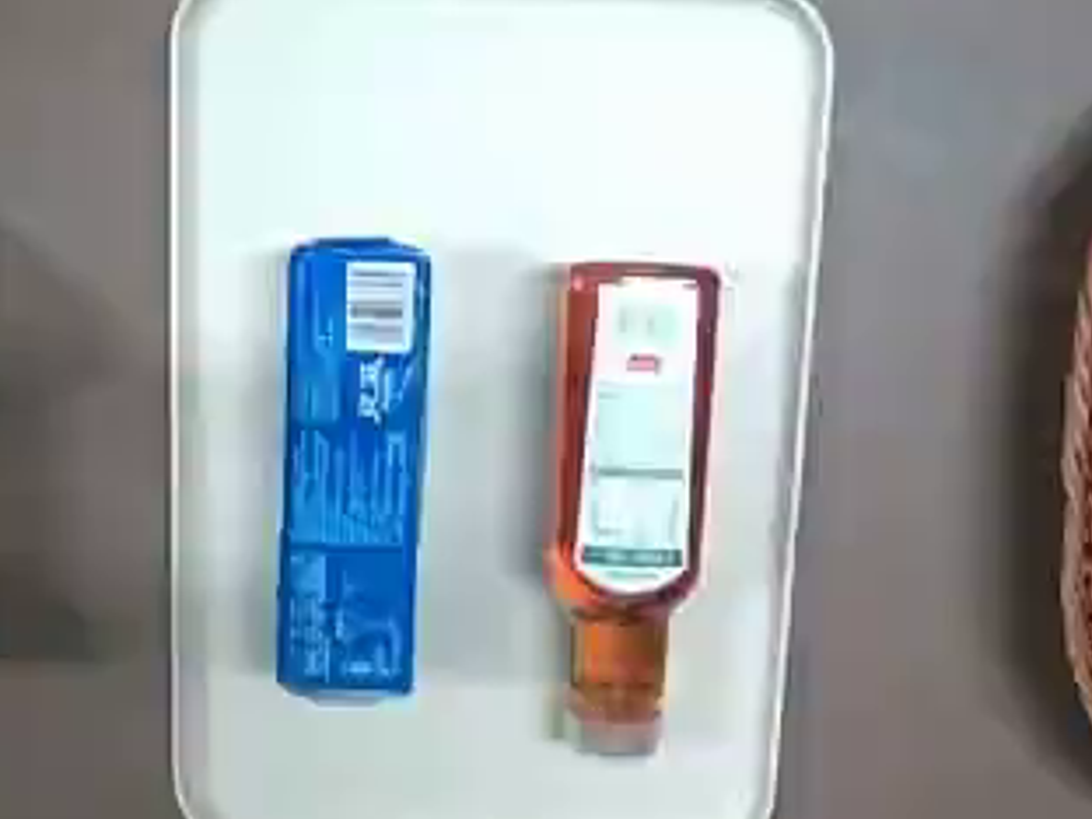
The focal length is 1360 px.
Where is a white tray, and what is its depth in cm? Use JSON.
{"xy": [505, 120], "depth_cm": 55.1}
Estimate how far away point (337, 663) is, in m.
0.534
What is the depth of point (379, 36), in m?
0.545
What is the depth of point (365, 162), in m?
0.554
